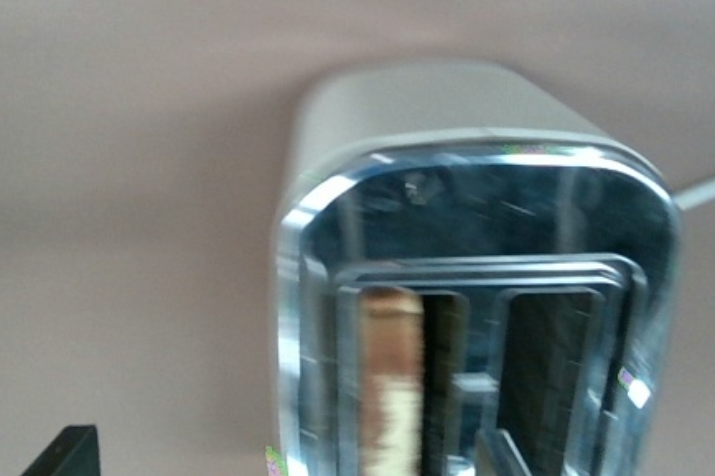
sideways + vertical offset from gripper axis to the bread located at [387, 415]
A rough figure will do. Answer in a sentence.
Go 3 cm right and 3 cm down.

